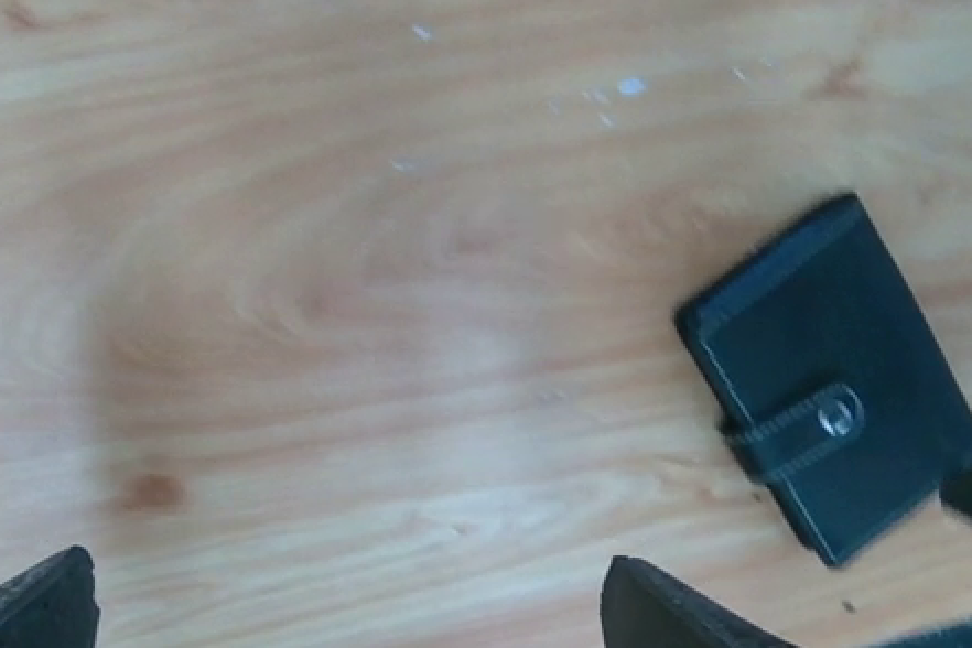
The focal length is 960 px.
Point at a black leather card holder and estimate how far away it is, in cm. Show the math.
Pixel: (849, 422)
Edge pixels: (728, 444), (928, 327)
Size in pixels = √((928 − 728)² + (444 − 327)²) = 232 px
Physical size ≈ 8.0 cm
Depth = focal length × physical size ÷ size in pixels = 960 × 8.0 ÷ 232 = 33.1 cm
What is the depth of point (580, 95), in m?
0.299
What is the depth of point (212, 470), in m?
0.297
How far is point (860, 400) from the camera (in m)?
0.315
